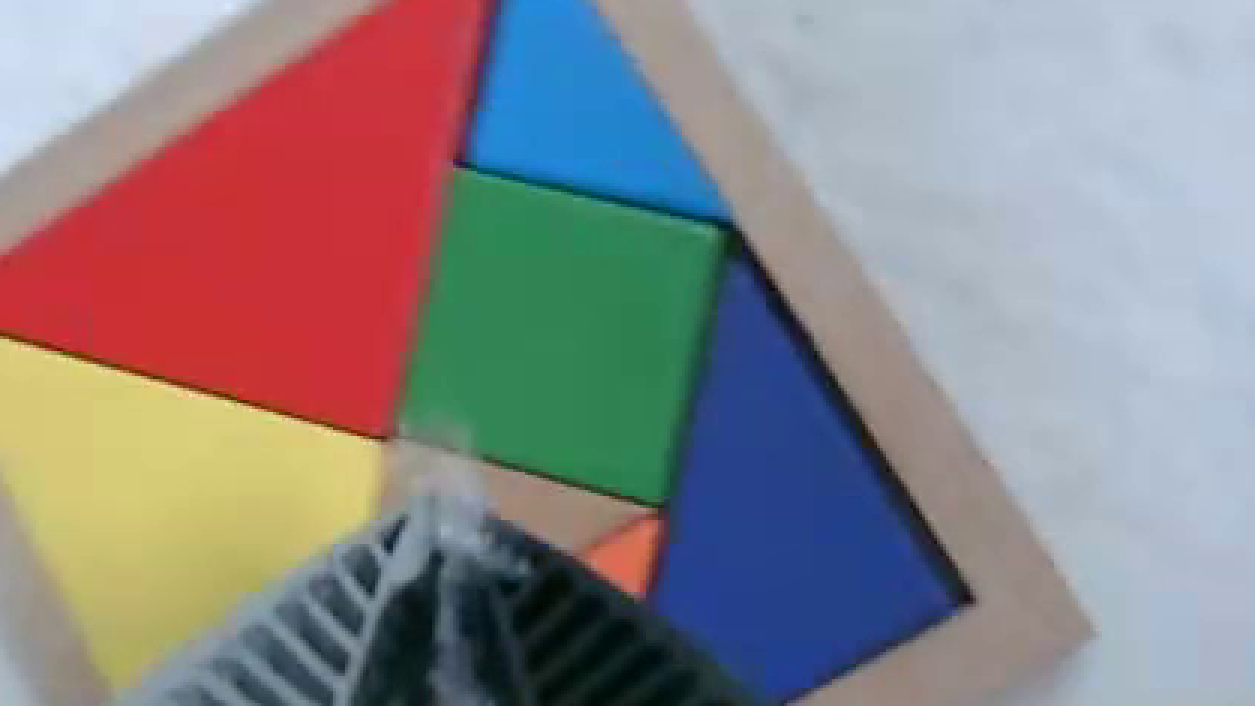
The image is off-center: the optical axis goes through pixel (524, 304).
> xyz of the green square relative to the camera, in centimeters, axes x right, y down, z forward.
[0.4, 0.7, 16.7]
